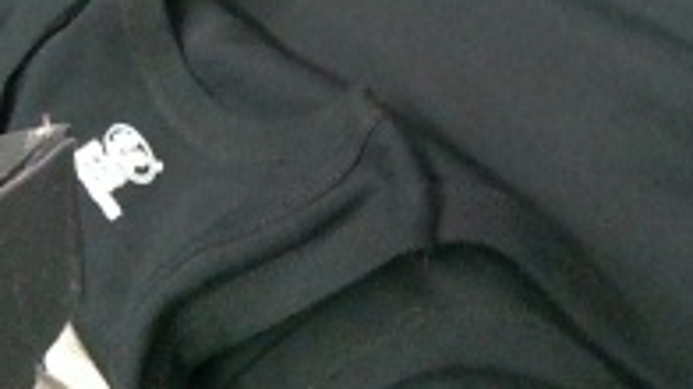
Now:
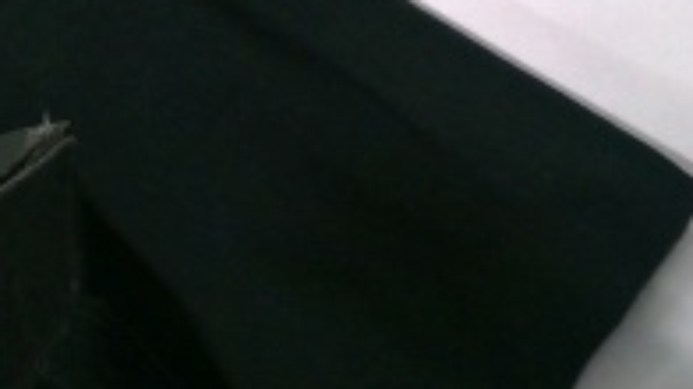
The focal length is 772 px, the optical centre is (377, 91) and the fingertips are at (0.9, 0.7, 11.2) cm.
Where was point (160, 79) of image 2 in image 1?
[494, 42]
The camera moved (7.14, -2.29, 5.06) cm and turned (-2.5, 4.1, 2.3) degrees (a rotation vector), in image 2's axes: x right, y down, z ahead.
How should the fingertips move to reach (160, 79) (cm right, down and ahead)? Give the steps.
In image 1: (494, 42)
Lens distortion: small
With the camera's turn undone = (494, 42) rotated by (2.5, -4.1, -2.3) degrees = (436, 5)
Parallax in x = 436 − 160 = 276 px
Pixels from centre = 436 − 377 = 59 px
Depth = (focal length × move right − pixels from centre × move ahead) ÷ parallax = (772 × 7.14 − 59 × 5.06) ÷ 276 = (5512.08 − 298.54) ÷ 276 = 5213.54 ÷ 276 = 18.9 cm
Right of the camera = (x − centre x) × depth ÷ focal length = (160 − 377) × 18.9 ÷ 772 = -5.3 cm
Down from the camera = (y − centre y) × depth ÷ focal length = (79 − 91) × 18.9 ÷ 772 = -0.3 cm
Offset = (right, down, depth) − fingertips = (-5.3, -0.3, 18.9) − (0.9, 0.7, 11.2) = (-6.2, -1.0, 7.7) cm
If I closed now, would that point be between the fingertips? no
